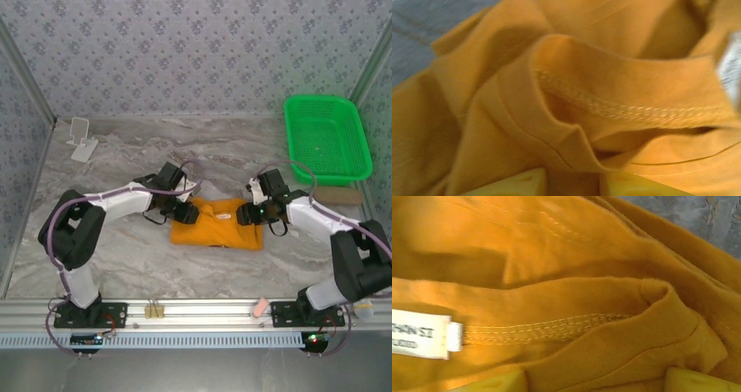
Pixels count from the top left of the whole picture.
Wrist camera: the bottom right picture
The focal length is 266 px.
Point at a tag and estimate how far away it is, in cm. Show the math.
Position in the image: (410, 334)
Endpoints: (415, 356), (420, 313)
Span in the image = sqrt((420 - 415)^2 + (356 - 313)^2) = 43 px
Actual span: about 1.6 cm
Depth = focal length * actual span / span in the image = 266 * 1.6 / 43 = 9.9 cm
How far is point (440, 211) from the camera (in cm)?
12.2
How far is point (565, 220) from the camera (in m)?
0.097
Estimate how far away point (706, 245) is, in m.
0.101
